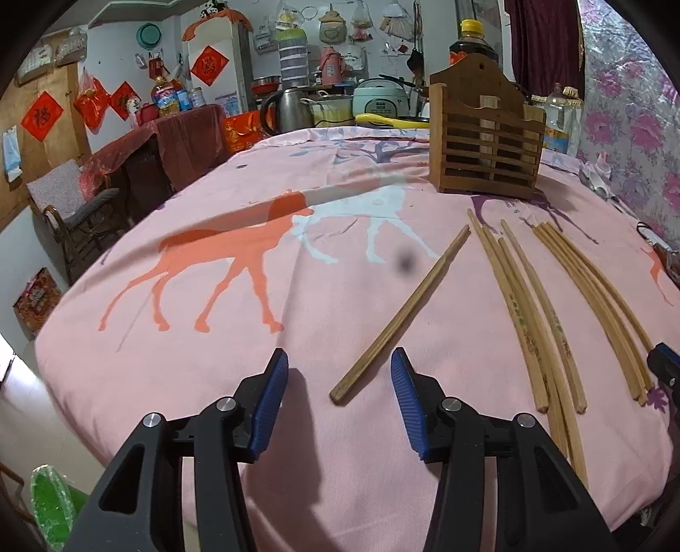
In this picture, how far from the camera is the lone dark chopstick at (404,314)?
Roughly 5.8 inches
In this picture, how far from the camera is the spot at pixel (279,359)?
Roughly 4.3 inches
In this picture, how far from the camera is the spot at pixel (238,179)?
Roughly 14.7 inches
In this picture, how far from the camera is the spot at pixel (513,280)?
Roughly 6.5 inches
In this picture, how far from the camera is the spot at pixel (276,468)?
Roughly 3.5 inches
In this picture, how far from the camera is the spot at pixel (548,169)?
Roughly 16.5 inches
